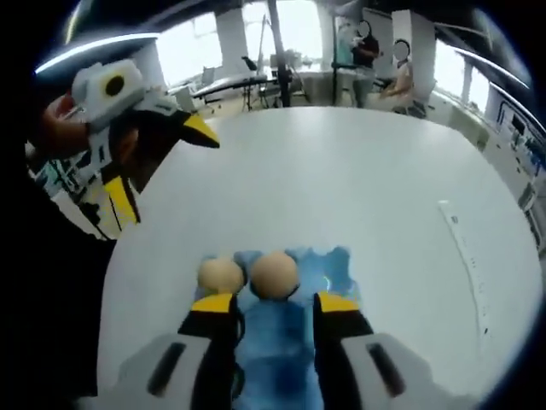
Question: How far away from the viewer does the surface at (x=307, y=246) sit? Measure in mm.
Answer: It's roughly 202 mm from the lens.

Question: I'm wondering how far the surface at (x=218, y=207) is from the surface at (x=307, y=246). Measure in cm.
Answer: I'd say 14.2 cm.

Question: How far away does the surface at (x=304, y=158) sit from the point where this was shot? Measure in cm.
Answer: It's roughly 31.8 cm from the lens.

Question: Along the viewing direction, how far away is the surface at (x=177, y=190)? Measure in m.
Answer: It's about 0.305 m away.

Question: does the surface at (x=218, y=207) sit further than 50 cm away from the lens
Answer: No

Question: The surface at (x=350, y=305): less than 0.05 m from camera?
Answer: No

